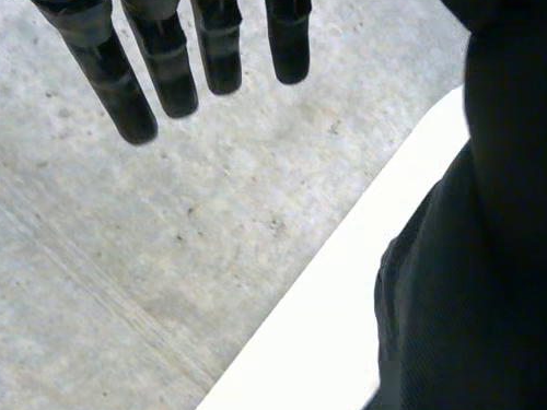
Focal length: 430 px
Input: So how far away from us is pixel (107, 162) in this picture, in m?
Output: ~0.530 m
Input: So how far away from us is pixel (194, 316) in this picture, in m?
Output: ~0.518 m
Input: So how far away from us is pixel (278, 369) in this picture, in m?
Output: ~0.387 m
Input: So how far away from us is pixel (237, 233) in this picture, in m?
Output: ~0.575 m
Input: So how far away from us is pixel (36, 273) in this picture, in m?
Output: ~0.463 m
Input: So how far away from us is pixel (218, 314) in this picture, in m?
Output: ~0.531 m
